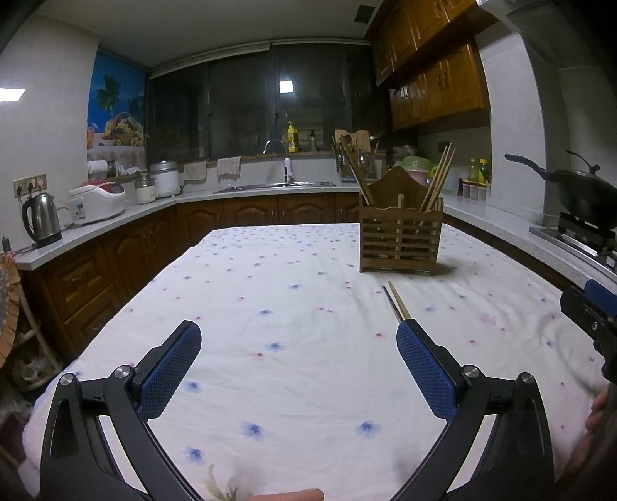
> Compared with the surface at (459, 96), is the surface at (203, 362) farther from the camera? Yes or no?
No.
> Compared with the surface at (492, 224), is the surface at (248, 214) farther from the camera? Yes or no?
Yes.
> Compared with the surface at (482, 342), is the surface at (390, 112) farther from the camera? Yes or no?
Yes.
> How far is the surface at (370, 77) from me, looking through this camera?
The depth of the surface at (370, 77) is 169.2 cm.
